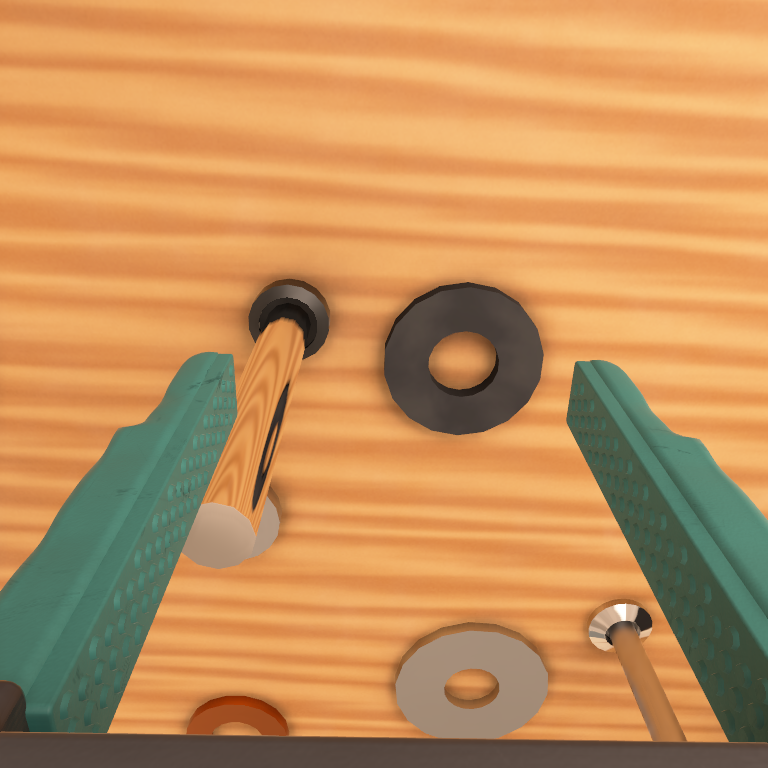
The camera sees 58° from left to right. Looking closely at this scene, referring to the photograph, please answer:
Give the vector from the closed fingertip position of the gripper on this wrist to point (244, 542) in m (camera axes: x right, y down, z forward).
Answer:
(-0.046, 0.046, 0.036)

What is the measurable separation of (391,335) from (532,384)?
86 millimetres

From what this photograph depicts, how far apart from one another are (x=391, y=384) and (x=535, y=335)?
0.09m

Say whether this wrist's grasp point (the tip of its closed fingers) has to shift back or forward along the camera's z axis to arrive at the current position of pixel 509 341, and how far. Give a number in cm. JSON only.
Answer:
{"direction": "forward", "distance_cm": 21.4}

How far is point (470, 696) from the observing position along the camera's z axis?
1.666 ft

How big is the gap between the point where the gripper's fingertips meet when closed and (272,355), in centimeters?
14.5

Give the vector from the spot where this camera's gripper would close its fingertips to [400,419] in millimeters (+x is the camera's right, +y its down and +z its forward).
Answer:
(5, 20, 245)

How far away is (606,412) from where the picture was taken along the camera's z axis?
0.464 ft

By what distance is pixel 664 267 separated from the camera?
0.38 meters

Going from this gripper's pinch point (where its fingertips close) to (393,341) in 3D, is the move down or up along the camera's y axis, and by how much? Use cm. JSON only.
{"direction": "up", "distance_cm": 2.4}

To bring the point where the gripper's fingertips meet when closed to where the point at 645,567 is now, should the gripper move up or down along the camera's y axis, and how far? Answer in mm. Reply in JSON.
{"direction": "down", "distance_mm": 31}

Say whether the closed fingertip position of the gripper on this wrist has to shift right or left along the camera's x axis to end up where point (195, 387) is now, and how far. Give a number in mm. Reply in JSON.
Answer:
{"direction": "left", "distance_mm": 44}

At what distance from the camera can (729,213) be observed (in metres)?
0.36

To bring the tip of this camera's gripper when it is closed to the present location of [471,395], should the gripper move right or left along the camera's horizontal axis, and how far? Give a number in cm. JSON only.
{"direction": "right", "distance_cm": 4.5}

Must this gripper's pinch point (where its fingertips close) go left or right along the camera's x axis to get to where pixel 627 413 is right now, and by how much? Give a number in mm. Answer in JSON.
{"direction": "right", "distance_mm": 44}

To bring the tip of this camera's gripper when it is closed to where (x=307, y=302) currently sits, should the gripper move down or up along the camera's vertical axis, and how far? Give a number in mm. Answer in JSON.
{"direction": "up", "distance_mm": 44}

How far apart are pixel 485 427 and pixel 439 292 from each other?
0.286 ft

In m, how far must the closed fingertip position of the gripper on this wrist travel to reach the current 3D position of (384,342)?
0.23

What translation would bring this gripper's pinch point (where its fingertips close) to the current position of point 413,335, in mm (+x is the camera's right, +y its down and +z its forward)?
(12, -28, 212)

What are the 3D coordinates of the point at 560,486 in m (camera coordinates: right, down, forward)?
(0.111, 0.064, 0.434)
